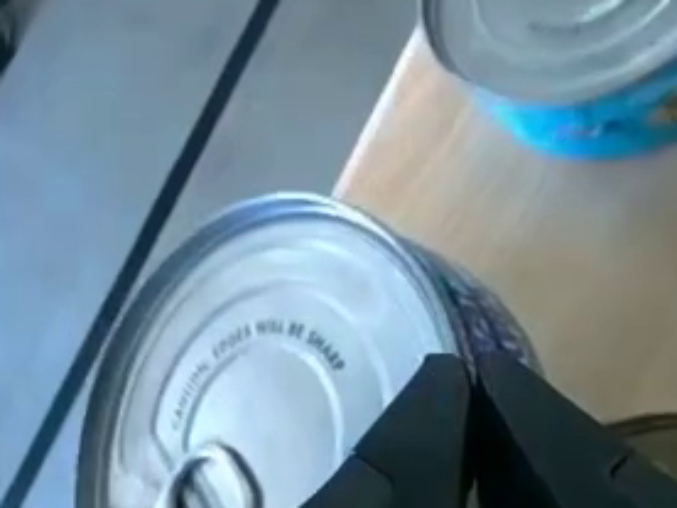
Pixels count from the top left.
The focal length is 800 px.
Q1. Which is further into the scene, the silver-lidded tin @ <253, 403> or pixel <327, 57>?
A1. pixel <327, 57>

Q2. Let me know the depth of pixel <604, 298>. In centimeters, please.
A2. 18.2 centimeters

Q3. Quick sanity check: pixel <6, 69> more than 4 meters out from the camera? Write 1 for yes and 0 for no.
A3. 0

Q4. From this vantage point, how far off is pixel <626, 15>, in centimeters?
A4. 16.7 centimeters

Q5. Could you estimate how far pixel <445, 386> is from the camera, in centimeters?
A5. 9.2 centimeters

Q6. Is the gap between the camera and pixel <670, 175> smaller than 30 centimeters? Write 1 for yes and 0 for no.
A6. 1

